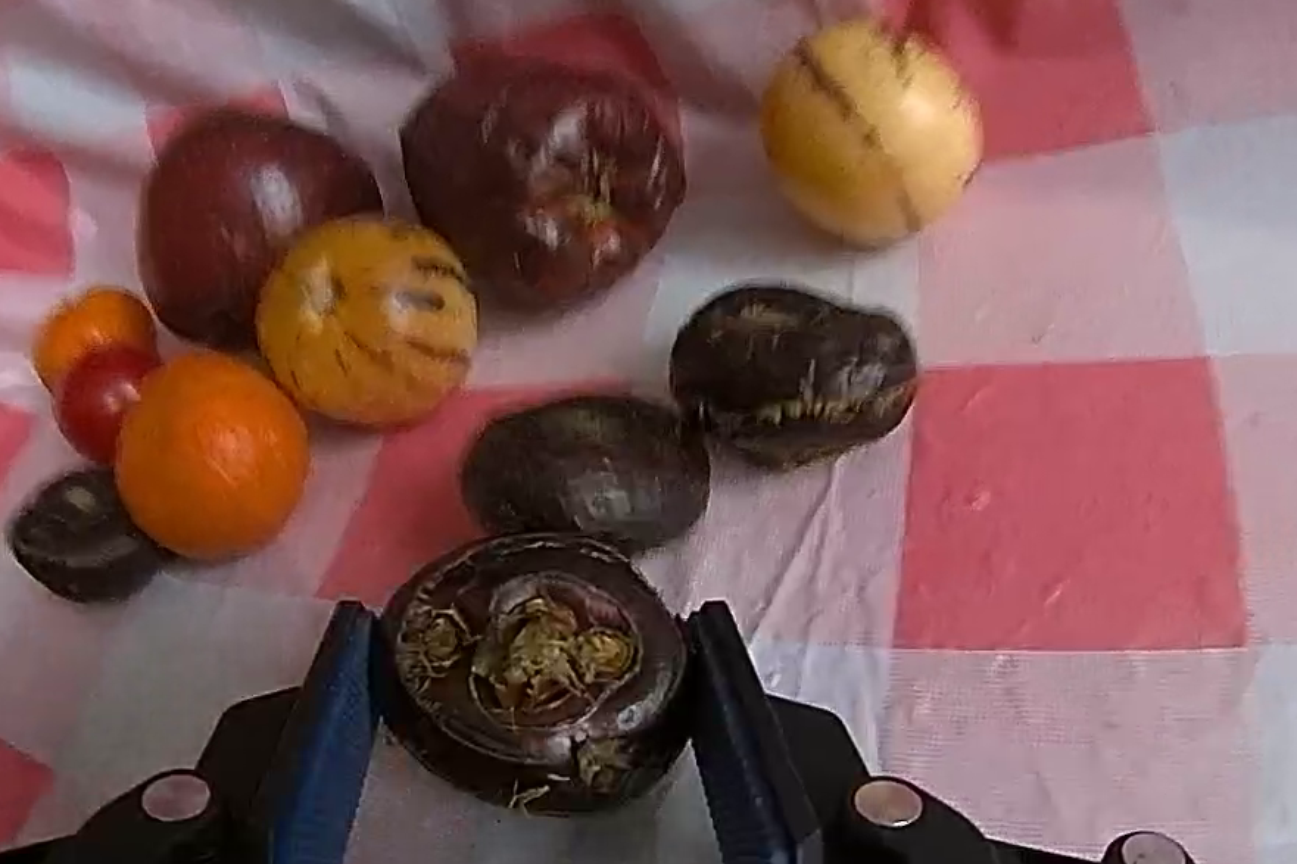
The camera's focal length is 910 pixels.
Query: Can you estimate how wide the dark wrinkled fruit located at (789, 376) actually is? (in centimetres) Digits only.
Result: 4.0
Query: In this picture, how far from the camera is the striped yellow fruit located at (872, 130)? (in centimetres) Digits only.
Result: 15.8
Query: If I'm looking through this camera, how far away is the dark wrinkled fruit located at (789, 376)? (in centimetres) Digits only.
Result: 13.7
